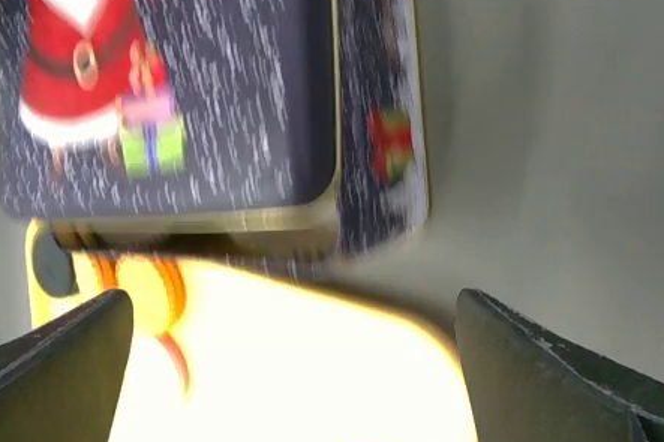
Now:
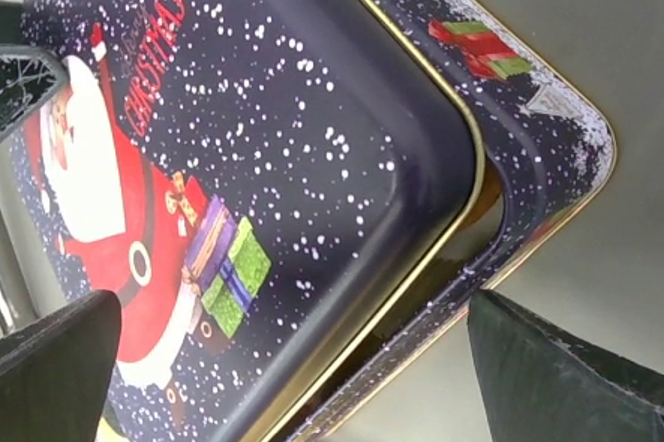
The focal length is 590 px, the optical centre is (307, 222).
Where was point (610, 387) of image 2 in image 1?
on the gripper
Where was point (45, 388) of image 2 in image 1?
on the gripper
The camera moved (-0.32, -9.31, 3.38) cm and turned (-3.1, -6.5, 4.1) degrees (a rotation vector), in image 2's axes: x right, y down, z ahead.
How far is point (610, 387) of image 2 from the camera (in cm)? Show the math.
Same point in image 1: it moves with the camera, so can't triangulate
Estimated depth ≈ 8.4 cm
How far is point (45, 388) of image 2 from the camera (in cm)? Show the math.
Same point in image 1: it moves with the camera, so can't triangulate
Estimated depth ≈ 10.5 cm
